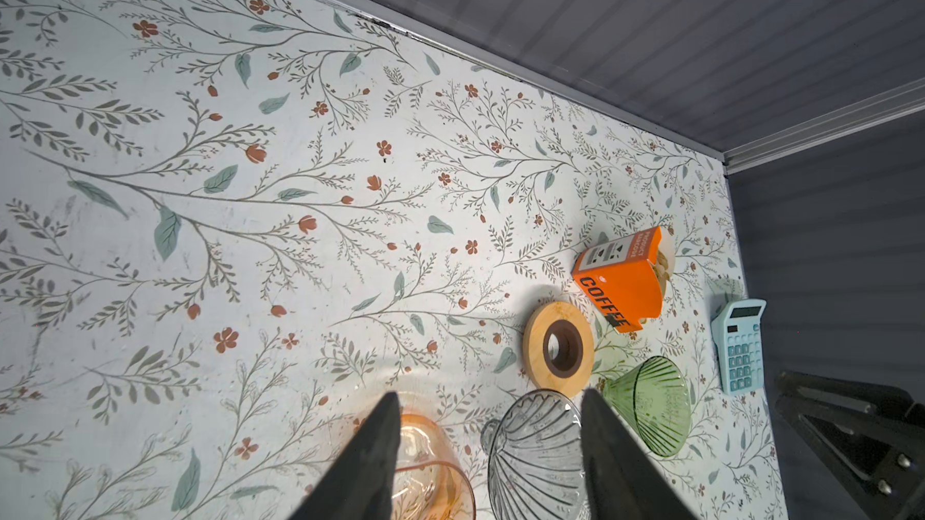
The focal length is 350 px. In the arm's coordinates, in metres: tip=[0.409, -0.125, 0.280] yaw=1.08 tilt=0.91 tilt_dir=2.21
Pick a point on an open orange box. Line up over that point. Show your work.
Open orange box: at (622, 279)
Where the gripper would land: (341, 364)
Gap right in the picture ≈ 0.293 m
Gap up in the picture ≈ 0.082 m
Picture right, in the arm's axes = (cos(yaw), sin(yaw)) = (cos(1.08), sin(1.08)) = (0.471, 0.882)
Picture up, in the arm's axes = (-sin(yaw), cos(yaw)) = (-0.882, 0.471)
Move = gap right × picture right + gap up × picture up = 0.293 × (0.471, 0.882) + 0.082 × (-0.882, 0.471) = (0.066, 0.297) m
Target = tip + move = (0.409, -0.125) + (0.066, 0.297) = (0.475, 0.172) m
Length of the move = √(0.066² + 0.297²) = 0.304 m
Lined up already (within 0.02 m)? 0.304 ≥ 0.02, so no
